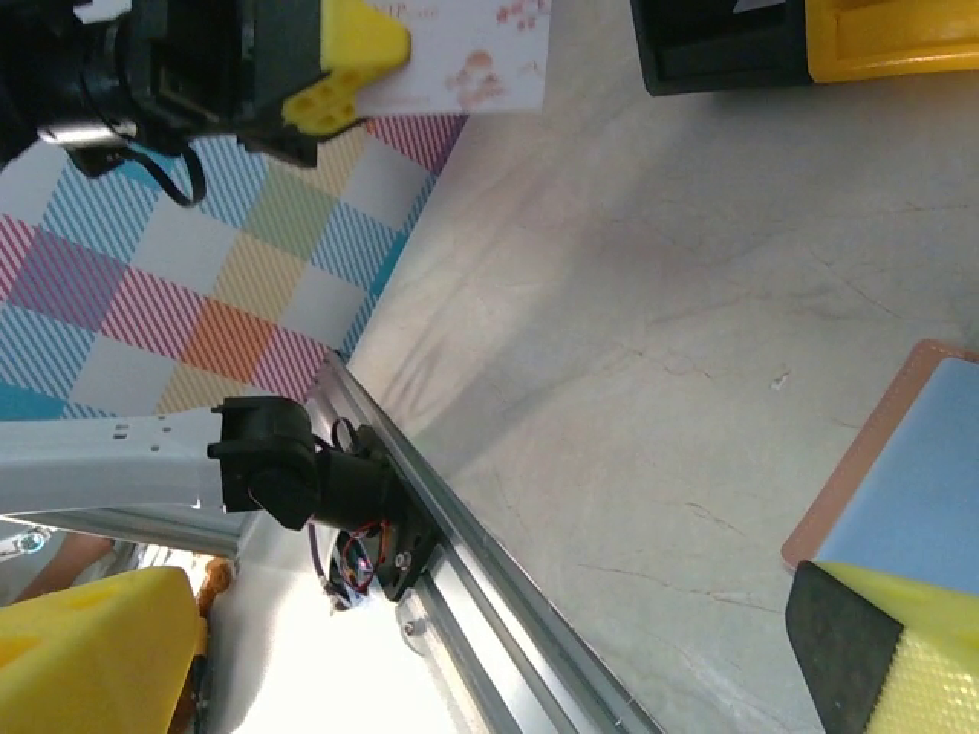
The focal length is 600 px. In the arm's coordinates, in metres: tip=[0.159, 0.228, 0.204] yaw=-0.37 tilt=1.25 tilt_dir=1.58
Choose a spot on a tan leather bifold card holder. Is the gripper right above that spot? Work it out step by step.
Tan leather bifold card holder: at (800, 549)
Going straight down, the gripper lands at: (936, 700)
Offset right in the picture: about -0.025 m
Offset up in the picture: about 0.057 m
Picture right, in the arm's axes = (cos(yaw), sin(yaw)) = (cos(-0.37), sin(-0.37)) = (0.932, -0.362)
Picture up, in the arm's axes = (-sin(yaw), cos(yaw)) = (0.362, 0.932)
Move = offset right * picture right + offset up * picture up = -0.025 * (0.932, -0.362) + 0.057 * (0.362, 0.932) = (-0.003, 0.062) m
Target = tip + move = (0.159, 0.228) + (-0.003, 0.062) = (0.156, 0.290) m
Distance to move = sqrt((-0.003)^2 + 0.062^2) = 0.062 m
Lined up (within 0.02 m)? 0.062 >= 0.02, so no
